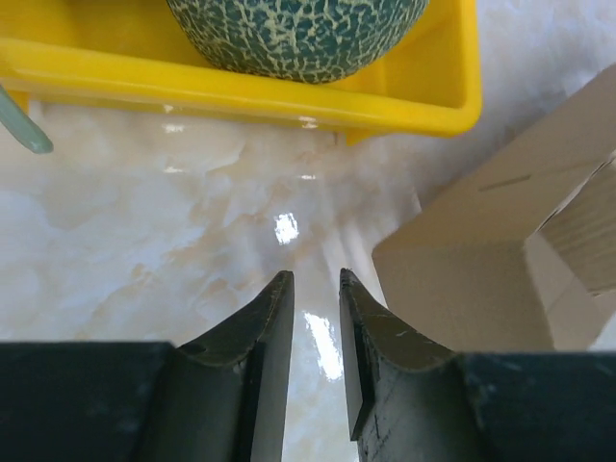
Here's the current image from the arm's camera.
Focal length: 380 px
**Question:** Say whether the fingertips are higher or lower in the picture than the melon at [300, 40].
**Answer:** The fingertips are lower in the picture.

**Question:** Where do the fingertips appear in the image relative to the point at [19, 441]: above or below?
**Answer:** In the image, the fingertips are above the point at [19, 441].

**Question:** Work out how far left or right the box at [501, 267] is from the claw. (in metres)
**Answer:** 0.068m right to line up with the box at [501, 267].

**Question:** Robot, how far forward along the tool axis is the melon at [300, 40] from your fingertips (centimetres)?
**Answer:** Estimated 4.6cm.

